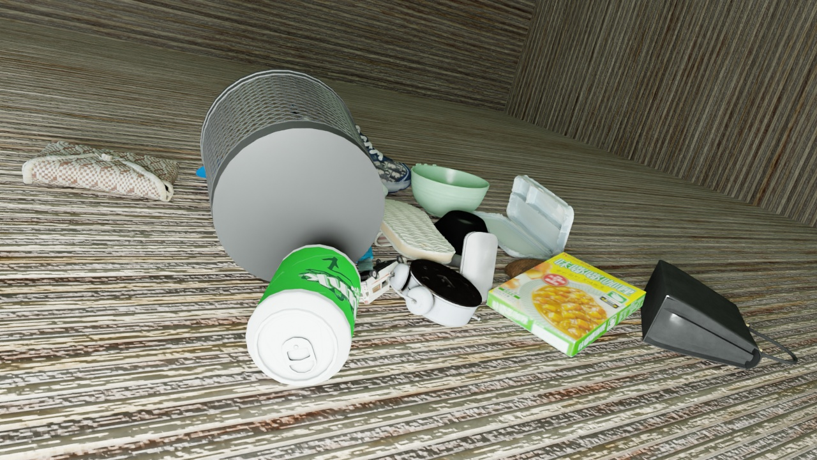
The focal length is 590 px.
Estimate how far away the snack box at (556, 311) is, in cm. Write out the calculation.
Opposite edges: (487, 303), (645, 292)
True size across the line of sight ≈ 20.7 cm
Size in the image = sqrt((645 - 487)^2 + (303 - 292)^2) = 158 px
Depth = focal length * true size / size in the image = 590 * 20.7 / 158 = 77.3 cm
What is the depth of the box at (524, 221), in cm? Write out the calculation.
Opposite edges: (511, 189), (563, 251)
True size across the line of sight ≈ 14.6 cm
Size in the image = sqrt((563 - 511)^2 + (251 - 189)^2) = 81 px
Depth = focal length * true size / size in the image = 590 * 14.6 / 81 = 106.3 cm
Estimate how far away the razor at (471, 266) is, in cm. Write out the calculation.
Opposite edges: (491, 233), (482, 301)
True size across the line of sight ≈ 9.4 cm
Size in the image = sqrt((491 - 482)^2 + (301 - 233)^2) = 69 px
Depth = focal length * true size / size in the image = 590 * 9.4 / 69 = 80.4 cm
